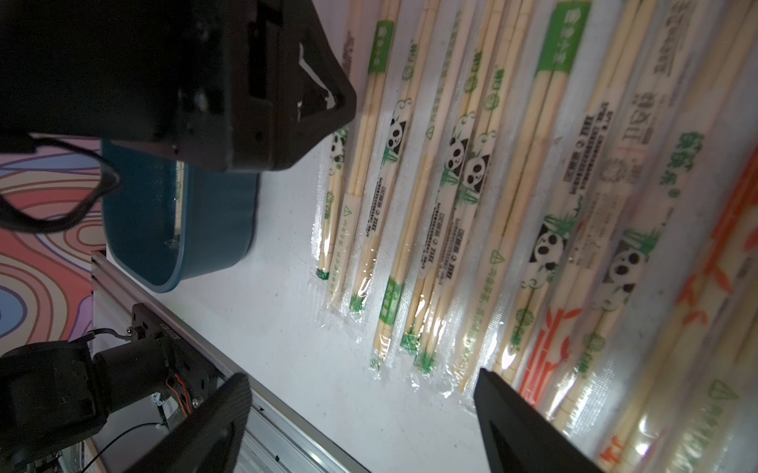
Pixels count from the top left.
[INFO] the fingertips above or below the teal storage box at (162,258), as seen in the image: below
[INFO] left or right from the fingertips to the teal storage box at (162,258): left
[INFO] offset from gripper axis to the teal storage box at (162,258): 202 mm left / 45 mm down
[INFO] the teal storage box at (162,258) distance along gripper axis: 157 mm
